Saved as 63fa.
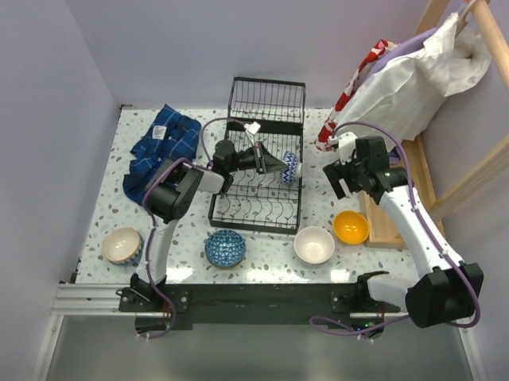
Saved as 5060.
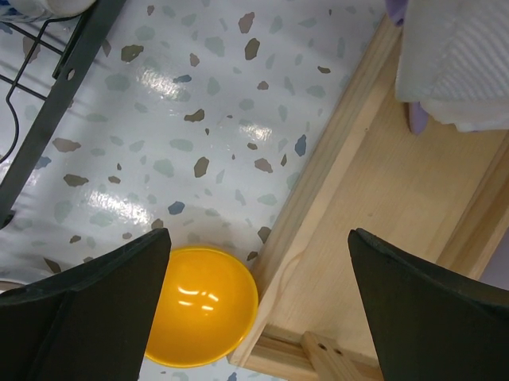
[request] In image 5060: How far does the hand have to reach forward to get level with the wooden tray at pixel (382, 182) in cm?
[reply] 15.1 cm
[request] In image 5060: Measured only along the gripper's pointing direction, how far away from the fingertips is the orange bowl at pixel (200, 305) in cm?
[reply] 2.8 cm
